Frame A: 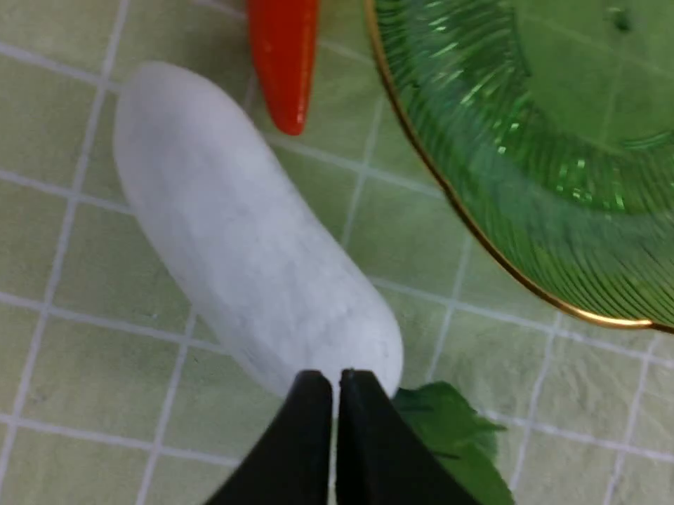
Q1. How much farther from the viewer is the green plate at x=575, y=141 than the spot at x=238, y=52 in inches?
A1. 1.4 inches.

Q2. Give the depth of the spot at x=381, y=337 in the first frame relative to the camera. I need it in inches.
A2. 7.6 inches.

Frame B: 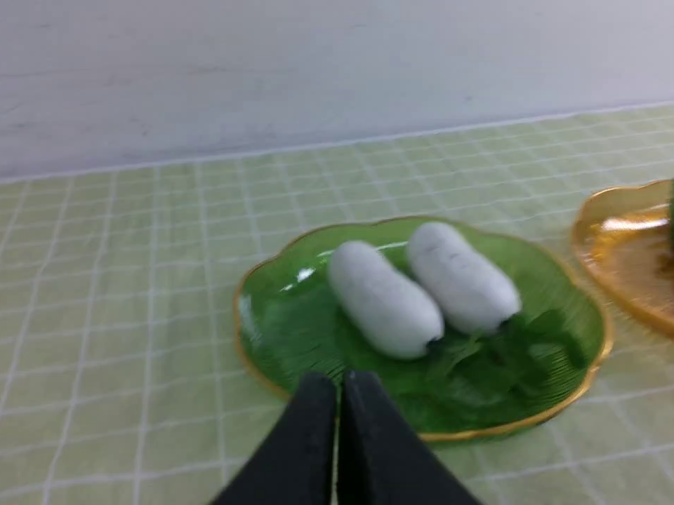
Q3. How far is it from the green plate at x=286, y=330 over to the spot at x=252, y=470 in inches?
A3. 14.8 inches.

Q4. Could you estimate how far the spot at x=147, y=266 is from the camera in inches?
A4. 21.6 inches.

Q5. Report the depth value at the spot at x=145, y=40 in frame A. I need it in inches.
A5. 8.6 inches.

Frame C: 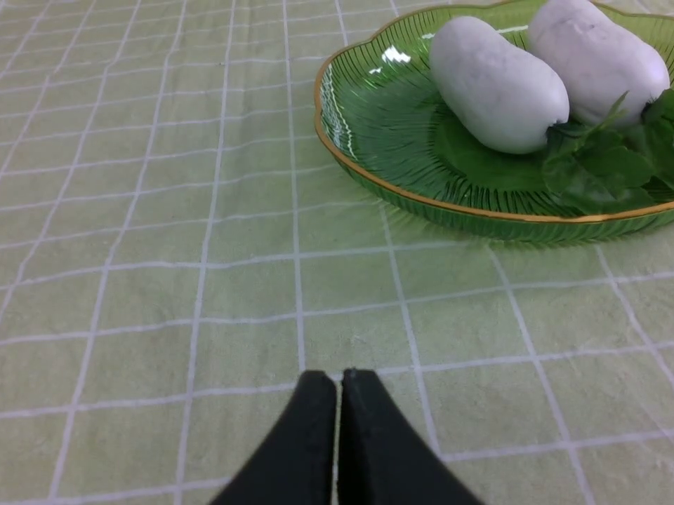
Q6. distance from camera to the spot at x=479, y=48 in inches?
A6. 14.1 inches.

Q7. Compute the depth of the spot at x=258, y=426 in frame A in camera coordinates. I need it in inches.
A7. 9.2 inches.

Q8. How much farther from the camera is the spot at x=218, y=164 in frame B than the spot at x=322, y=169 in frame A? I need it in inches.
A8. 19.6 inches.

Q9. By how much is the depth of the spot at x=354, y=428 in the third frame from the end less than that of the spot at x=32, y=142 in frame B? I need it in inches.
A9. 24.6 inches.

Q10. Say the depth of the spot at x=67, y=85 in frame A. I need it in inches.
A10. 8.3 inches.

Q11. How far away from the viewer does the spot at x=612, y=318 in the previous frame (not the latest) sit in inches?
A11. 18.2 inches.

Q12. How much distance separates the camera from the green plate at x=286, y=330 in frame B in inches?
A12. 17.9 inches.

